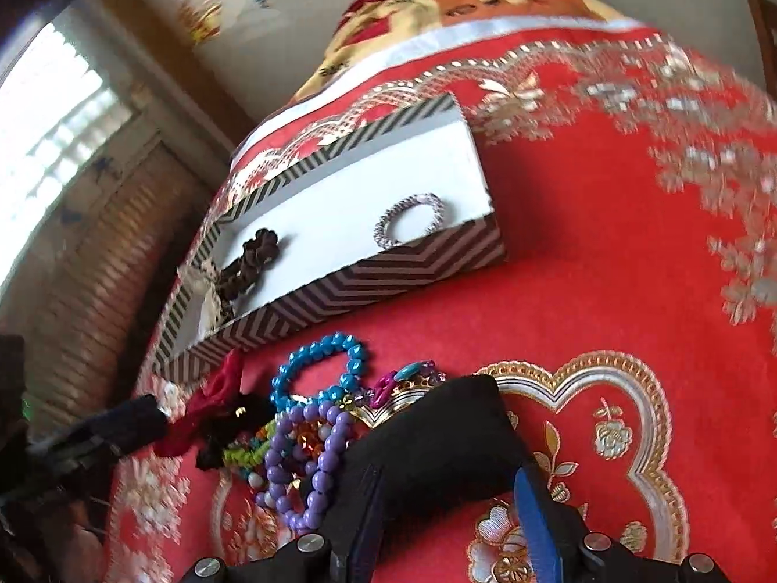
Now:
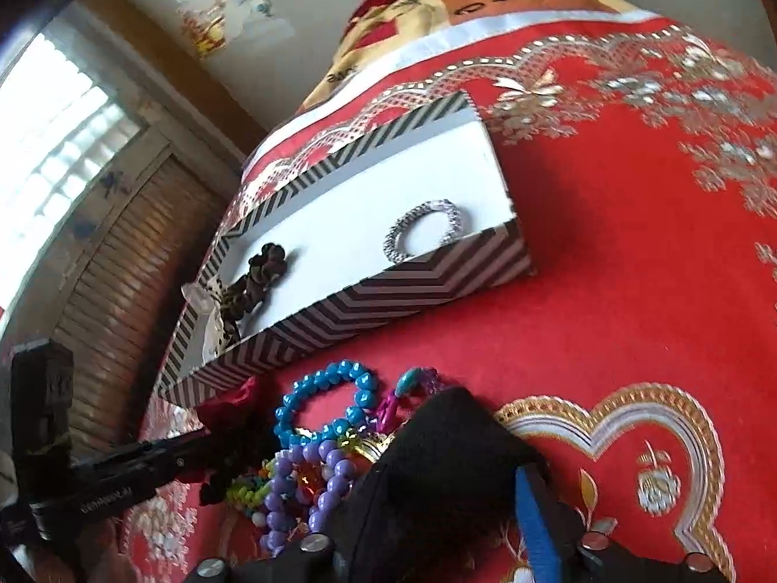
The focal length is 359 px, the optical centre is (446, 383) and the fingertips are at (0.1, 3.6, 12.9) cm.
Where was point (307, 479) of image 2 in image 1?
[305, 437]
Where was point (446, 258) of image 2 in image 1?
[432, 245]
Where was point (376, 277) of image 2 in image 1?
[370, 259]
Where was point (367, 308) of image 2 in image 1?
[360, 286]
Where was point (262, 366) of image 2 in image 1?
[258, 340]
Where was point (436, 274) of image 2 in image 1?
[422, 257]
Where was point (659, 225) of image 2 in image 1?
[621, 220]
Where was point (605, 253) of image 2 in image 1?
[572, 242]
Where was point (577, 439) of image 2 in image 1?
[542, 396]
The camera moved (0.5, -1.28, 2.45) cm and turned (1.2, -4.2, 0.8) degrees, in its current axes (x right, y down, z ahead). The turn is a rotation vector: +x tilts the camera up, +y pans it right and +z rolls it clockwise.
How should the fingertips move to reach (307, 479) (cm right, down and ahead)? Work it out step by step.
In image 1: (305, 437)
Lens distortion: too large to triangulate
Depth ≈ 15.8 cm
Right of the camera ≈ -6.6 cm
Down from the camera ≈ 4.6 cm
From the fingertips = (right, down, depth) - fingertips = (-6.6, 4.6, 15.8) - (0.1, 3.6, 12.9) = (-6.7, 1.0, 2.9) cm
Between the fingers? no
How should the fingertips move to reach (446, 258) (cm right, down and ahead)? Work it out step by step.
In image 1: (432, 245)
Lens distortion: too large to triangulate
Depth ≈ 15.3 cm
Right of the camera ≈ 0.0 cm
Down from the camera ≈ -5.6 cm
From the fingertips = (right, down, depth) - fingertips = (0.0, -5.6, 15.3) - (0.1, 3.6, 12.9) = (-0.1, -9.2, 2.4) cm
Between the fingers? no
